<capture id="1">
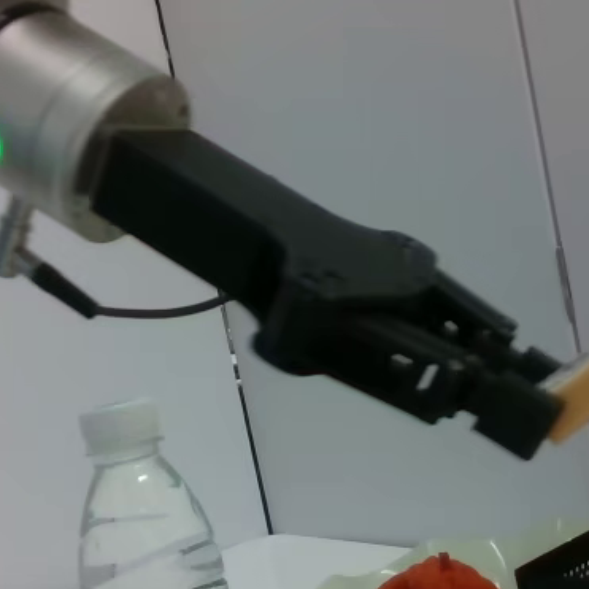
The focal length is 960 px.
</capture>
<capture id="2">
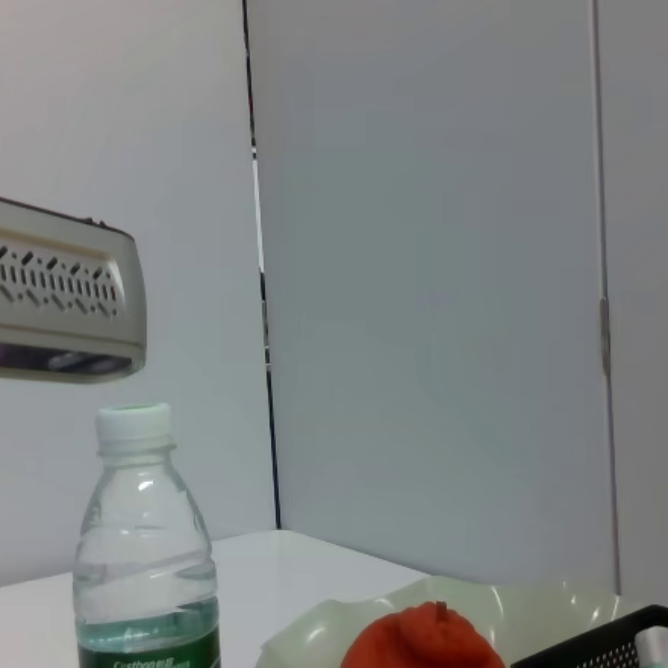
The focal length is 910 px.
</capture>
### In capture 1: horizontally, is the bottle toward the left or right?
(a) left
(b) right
a

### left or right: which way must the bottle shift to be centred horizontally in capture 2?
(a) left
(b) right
b

